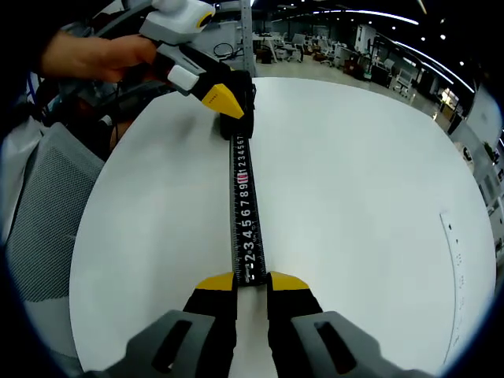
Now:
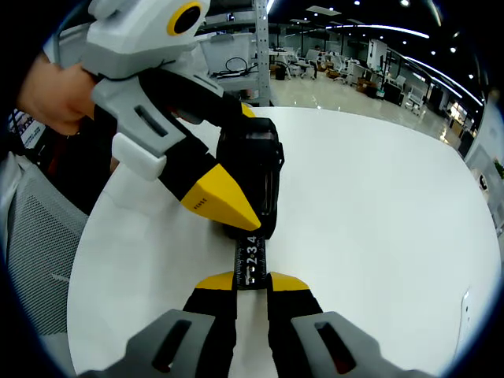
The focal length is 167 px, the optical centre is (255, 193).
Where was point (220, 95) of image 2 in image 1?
[218, 61]
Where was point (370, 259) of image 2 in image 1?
[325, 153]
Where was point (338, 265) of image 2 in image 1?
[299, 153]
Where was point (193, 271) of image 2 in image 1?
[198, 162]
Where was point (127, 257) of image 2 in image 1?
[145, 169]
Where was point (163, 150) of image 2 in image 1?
[198, 73]
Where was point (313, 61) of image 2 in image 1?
[299, 44]
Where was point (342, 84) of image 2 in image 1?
[329, 67]
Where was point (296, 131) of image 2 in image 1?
[271, 91]
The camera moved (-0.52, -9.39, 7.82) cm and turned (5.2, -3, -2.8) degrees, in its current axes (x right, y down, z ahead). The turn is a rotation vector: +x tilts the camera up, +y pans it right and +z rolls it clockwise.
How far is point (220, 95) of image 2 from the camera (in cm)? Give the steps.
In image 1: (218, 61)
Lens distortion: too large to triangulate
Depth by eye: about 12.9 cm
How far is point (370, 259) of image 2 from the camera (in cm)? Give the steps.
In image 1: (325, 153)
Lens distortion: too large to triangulate
Depth by eye: about 12.4 cm
